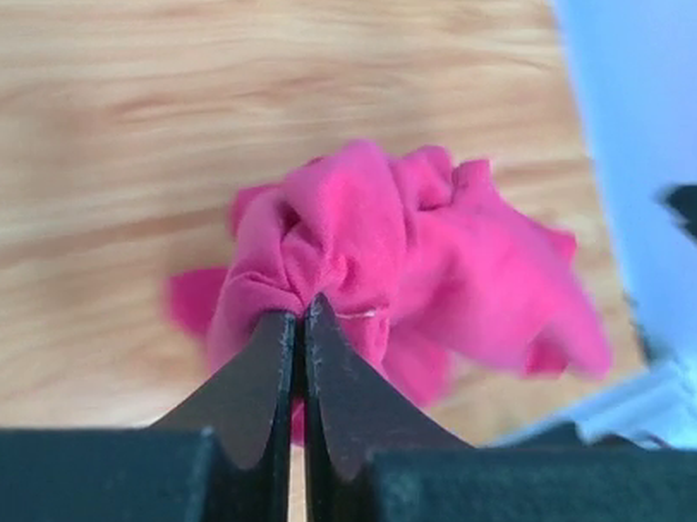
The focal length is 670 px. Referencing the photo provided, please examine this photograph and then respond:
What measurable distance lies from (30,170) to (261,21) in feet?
0.801

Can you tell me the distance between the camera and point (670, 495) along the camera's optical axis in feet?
0.110

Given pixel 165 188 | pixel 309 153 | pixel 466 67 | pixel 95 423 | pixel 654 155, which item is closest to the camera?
pixel 95 423

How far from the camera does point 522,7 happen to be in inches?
30.45

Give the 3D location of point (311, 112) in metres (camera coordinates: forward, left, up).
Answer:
(0.604, 0.034, 0.136)

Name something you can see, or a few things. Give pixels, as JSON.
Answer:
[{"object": "pink t-shirt", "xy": [414, 249]}]

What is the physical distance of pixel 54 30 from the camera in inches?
19.17

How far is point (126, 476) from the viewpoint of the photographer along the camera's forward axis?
32 millimetres

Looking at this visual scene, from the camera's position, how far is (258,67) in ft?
1.898

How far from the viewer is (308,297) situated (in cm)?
14.5

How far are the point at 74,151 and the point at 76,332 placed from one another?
0.440ft

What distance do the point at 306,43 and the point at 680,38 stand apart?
441 mm

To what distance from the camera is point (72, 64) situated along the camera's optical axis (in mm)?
492

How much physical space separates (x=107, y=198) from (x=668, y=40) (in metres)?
0.646

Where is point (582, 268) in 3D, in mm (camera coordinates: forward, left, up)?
(776, -264, -8)

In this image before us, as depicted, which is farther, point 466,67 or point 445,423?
point 466,67

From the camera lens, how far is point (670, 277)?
83.1cm

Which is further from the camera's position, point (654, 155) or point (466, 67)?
point (654, 155)
